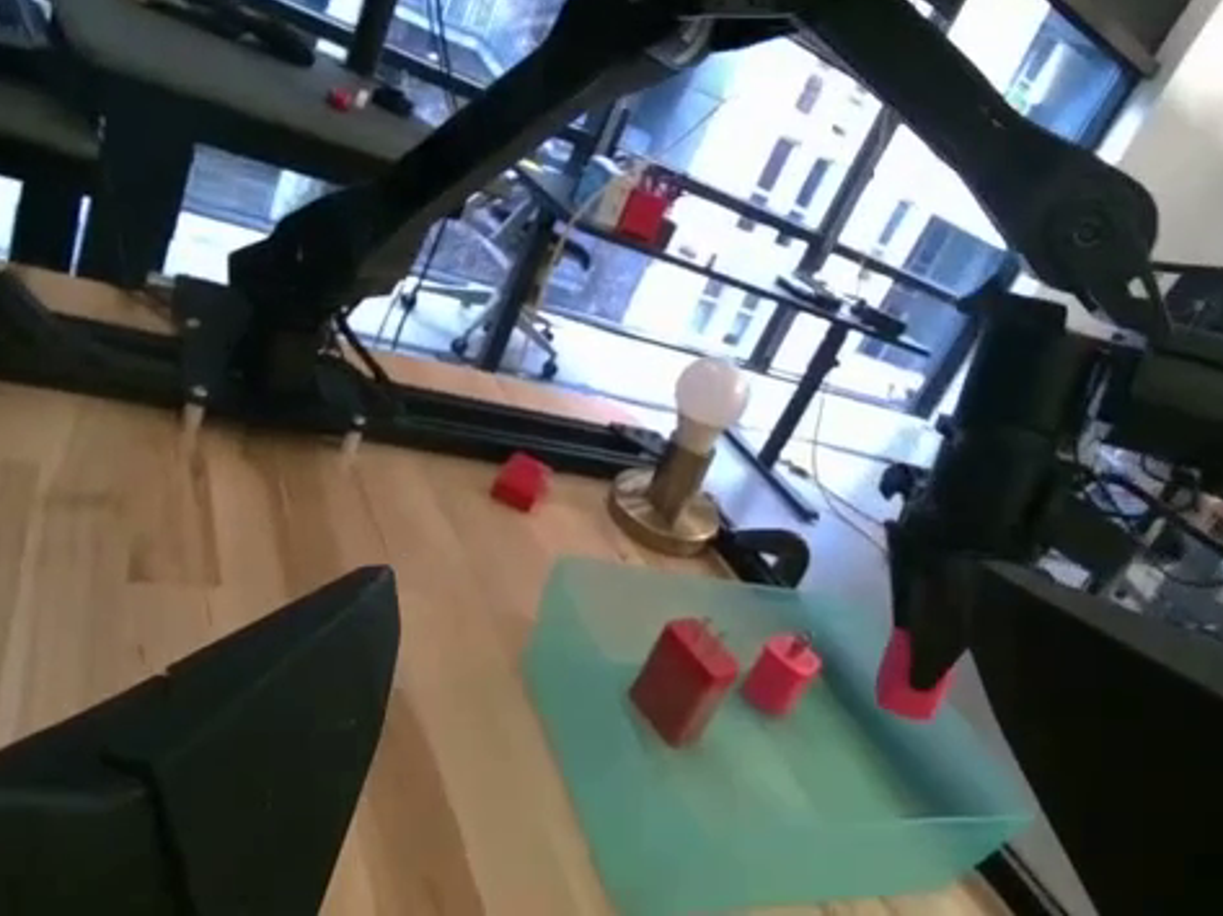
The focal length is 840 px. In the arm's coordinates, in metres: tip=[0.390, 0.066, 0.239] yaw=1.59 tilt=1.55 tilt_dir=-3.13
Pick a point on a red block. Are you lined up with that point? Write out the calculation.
Red block: pixel (689, 674)
Spot straight below the gripper: below the picture
Offset right in the picture ≈ 0.109 m
Offset up in the picture ≈ 0.301 m
Picture right, in the arm's axes = (cos(yaw), sin(yaw)) = (cos(1.59), sin(1.59)) = (-0.019, 1.000)
Picture up, in the arm's axes = (-sin(yaw), cos(yaw)) = (-1.000, -0.019)
Move = offset right × picture right + offset up × picture up = 0.109 × (-0.019, 1.000) + 0.301 × (-1.000, -0.019) = (-0.303, 0.103) m
Target = tip + move = (0.390, 0.066) + (-0.303, 0.103) = (0.087, 0.169) m
Length of the move = √((-0.303)² + 0.103²) = 0.320 m
Lined up (within 0.02 m)? 0.320 ≥ 0.02, so no
